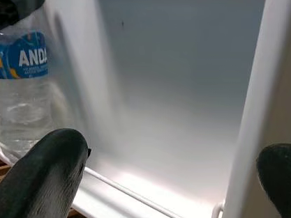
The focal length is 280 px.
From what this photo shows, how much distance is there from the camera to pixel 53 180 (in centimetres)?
7.4

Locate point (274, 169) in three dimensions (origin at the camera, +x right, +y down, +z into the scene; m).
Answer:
(0.042, 0.020, 0.090)

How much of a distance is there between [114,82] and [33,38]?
0.290 feet

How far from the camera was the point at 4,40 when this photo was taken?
0.866 ft

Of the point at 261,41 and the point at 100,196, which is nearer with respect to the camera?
the point at 261,41

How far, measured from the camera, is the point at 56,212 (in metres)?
0.08

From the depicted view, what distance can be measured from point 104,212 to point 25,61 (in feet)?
0.55

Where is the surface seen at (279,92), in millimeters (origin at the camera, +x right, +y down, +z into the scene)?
(66, -8, 138)

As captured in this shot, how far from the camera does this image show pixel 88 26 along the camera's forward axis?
11.39 inches

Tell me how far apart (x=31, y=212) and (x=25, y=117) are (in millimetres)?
259

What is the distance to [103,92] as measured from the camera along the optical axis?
0.31 m

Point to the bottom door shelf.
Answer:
(159, 206)

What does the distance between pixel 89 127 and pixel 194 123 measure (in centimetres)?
14.1

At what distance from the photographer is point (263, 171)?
0.10 metres

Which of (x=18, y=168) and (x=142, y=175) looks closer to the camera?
(x=18, y=168)

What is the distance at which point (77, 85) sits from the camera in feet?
1.07

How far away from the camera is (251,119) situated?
14.4 centimetres

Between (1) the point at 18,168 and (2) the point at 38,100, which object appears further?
(2) the point at 38,100
